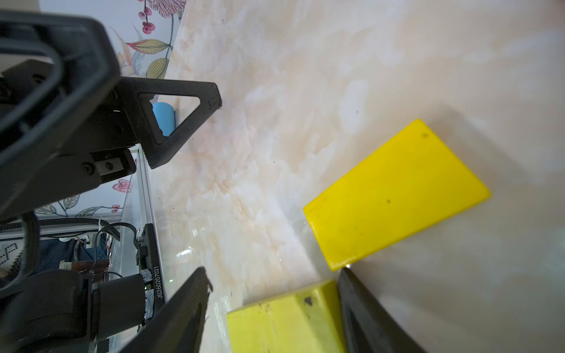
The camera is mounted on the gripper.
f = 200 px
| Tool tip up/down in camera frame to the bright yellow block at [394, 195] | up |
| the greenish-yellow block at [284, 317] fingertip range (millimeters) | 21 |
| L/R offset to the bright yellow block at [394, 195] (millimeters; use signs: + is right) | 41 |
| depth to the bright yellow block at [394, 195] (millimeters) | 71 |
